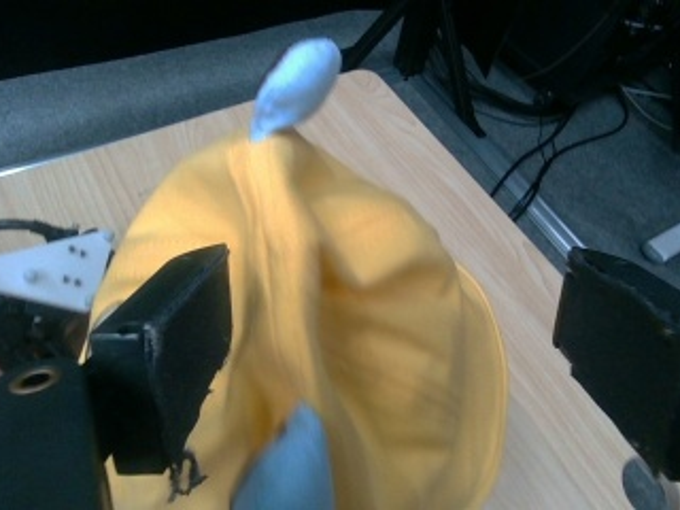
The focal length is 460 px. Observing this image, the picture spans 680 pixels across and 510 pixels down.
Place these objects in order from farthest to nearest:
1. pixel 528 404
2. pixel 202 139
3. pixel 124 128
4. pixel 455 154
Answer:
pixel 455 154 > pixel 124 128 > pixel 202 139 > pixel 528 404

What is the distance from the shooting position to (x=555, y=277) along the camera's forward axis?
0.474 m

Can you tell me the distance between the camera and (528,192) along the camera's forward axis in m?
1.332

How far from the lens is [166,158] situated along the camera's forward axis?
0.496 meters

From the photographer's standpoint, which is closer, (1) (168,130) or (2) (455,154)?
(1) (168,130)

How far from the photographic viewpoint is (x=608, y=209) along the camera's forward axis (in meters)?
1.340

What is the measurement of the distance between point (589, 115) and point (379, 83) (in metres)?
1.274

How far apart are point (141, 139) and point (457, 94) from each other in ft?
3.555

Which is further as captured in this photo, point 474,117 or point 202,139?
point 474,117

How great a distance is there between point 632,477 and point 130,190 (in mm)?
527

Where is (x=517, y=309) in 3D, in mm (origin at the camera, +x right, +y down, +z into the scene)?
(173, 53, 448)

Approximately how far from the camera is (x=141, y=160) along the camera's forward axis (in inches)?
19.34

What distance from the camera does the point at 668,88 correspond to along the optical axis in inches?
65.74

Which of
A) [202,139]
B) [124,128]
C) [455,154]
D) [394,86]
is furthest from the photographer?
[394,86]

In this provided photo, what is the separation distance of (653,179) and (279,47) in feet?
4.122

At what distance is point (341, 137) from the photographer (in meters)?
0.543

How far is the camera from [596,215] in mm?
1324

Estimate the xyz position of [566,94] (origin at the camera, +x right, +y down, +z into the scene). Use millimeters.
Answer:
(726, -516, 1462)

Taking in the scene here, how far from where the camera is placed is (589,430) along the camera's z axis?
0.394 meters

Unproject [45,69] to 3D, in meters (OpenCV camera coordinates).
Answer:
(-0.785, -0.497, 1.235)

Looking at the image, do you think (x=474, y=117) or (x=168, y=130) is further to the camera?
(x=474, y=117)

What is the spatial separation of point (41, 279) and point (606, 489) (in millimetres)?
439

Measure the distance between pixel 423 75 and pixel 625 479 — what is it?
140.0 centimetres
